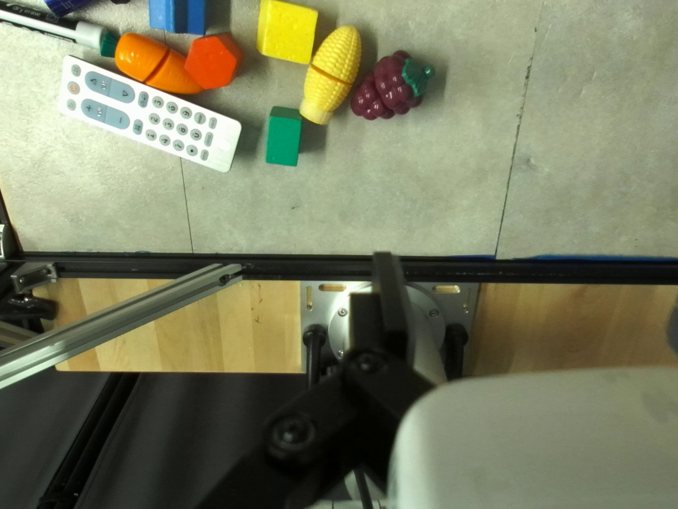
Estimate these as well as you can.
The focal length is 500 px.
Measured in 3D, the distance from the point at (292, 142) to the point at (618, 320) is 40.9 centimetres.
From where the picture was taken, the point at (657, 292) is about 54.3 centimetres away.
The point at (618, 320) is at a depth of 56.0 centimetres.
Looking through the camera, the point at (536, 447) is about 7.0 centimetres away.
The estimated depth of the point at (278, 394) from the camera is 113.8 centimetres.
From the point at (536, 447) to the point at (178, 458) it is 104.6 centimetres.
